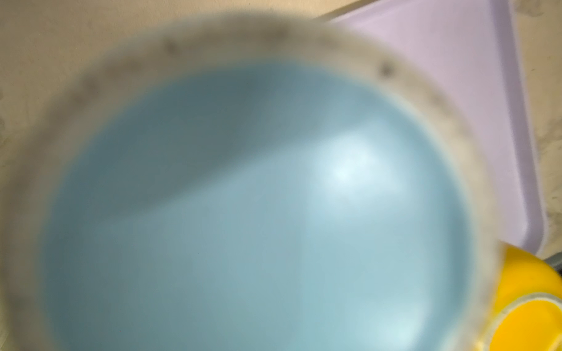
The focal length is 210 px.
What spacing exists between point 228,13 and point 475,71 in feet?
0.731

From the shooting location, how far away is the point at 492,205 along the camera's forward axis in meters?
0.225

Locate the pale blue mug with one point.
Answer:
(252,211)

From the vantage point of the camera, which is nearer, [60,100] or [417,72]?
[60,100]

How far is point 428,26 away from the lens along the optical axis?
183 mm

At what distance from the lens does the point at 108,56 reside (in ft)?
0.464

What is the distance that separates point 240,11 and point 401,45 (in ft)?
0.453

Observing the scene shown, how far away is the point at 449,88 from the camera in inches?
7.75

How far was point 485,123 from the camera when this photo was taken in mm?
210

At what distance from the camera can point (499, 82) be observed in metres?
0.205

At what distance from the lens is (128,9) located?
140 mm

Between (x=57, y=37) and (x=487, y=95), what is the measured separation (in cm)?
36.1

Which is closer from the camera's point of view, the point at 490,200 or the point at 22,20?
the point at 22,20

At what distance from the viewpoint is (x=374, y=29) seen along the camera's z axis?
174 millimetres

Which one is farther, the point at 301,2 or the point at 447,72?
the point at 447,72

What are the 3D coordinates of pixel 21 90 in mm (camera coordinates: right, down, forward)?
(-191, -58, 134)

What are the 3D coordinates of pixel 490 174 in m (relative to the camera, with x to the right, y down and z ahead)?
(0.202, -0.002, 0.221)

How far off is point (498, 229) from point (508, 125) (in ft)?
0.314
